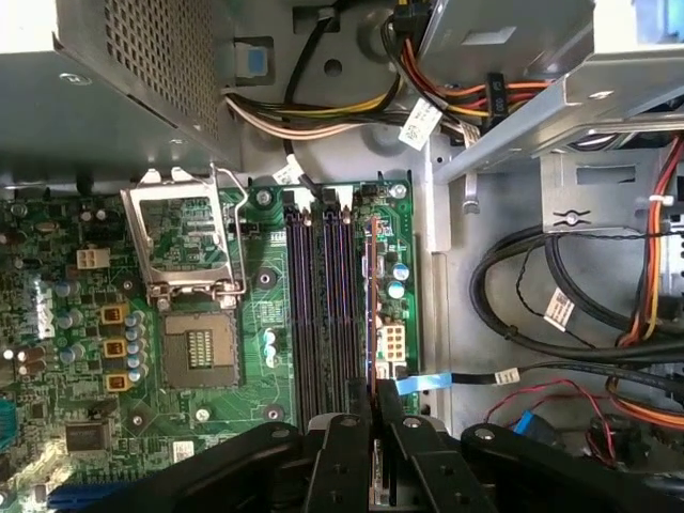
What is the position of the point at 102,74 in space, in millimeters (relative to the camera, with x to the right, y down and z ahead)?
(-56, -44, 97)

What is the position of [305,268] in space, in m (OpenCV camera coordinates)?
(-0.020, 0.004, 0.223)

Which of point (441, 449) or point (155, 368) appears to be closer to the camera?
point (441, 449)

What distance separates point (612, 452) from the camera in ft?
0.613

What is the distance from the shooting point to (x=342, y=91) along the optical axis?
0.767 ft

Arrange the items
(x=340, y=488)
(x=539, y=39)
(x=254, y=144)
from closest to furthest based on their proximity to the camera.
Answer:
(x=340, y=488) → (x=539, y=39) → (x=254, y=144)

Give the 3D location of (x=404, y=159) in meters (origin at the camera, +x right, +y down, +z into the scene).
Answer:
(0.035, -0.057, 0.236)

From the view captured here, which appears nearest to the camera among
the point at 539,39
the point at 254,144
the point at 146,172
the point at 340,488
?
the point at 340,488

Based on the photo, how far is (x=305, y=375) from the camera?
0.225 m

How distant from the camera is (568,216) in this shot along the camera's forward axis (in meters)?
0.184

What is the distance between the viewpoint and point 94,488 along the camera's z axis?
0.751 feet

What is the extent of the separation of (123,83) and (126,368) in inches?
6.73

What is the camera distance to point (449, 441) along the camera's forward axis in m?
0.105

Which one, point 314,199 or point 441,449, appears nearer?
point 441,449

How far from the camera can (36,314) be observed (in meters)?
0.229

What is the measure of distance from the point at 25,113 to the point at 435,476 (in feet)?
0.467

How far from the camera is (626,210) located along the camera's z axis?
18.4cm

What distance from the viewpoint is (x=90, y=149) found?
16.2 centimetres

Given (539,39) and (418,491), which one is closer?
(418,491)

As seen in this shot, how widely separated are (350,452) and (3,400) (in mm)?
229

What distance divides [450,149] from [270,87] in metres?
0.105

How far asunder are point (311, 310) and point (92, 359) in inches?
4.90

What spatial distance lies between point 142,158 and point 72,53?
0.328ft
